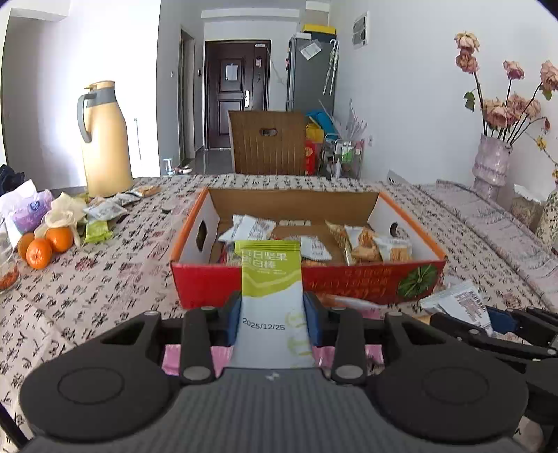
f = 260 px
**Distance from camera to pixel 226,87: does it exceed 260 cm? (Y/N)**
Y.

**distance from camera to pixel 424,371 (centimeters)? Just the number.**
5

**From the camera's point of view, which is nearer: pixel 318,138 or pixel 297,319?**
pixel 297,319

**Camera-to-pixel 223,168 range (centimeters)? Just the number.**
346

